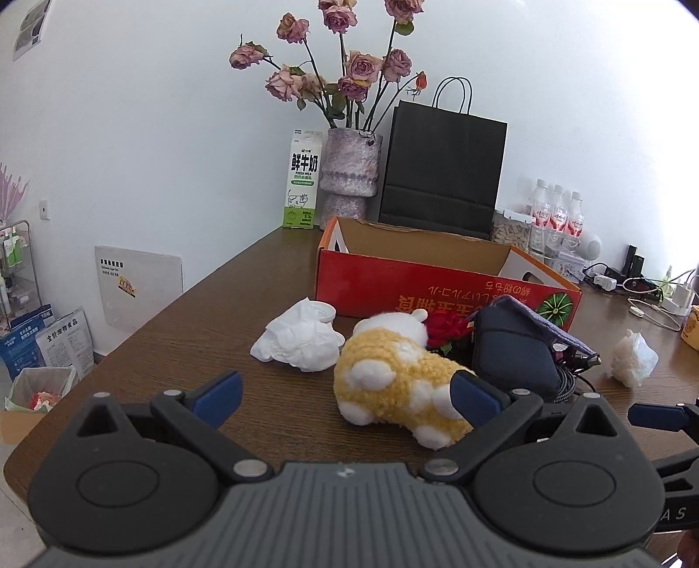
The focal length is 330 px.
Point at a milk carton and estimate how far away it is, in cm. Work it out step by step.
Position in the image: (302, 179)
Edge pixels: (287, 178), (318, 181)
Span in pixels = √((318 - 287)² + (181 - 178)²) = 31 px
Actual span ≈ 7.1 cm
Distance from the camera = focal length × actual span / span in pixels = 330 × 7.1 / 31 = 75.6 cm
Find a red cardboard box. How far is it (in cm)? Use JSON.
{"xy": [437, 297], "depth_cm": 34.5}
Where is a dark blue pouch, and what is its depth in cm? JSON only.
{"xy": [511, 354], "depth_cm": 23.2}
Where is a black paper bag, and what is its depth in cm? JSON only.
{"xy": [444, 171], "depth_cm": 67.3}
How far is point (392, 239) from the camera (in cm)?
55.4
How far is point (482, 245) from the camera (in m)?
0.551
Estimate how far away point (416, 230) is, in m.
0.546
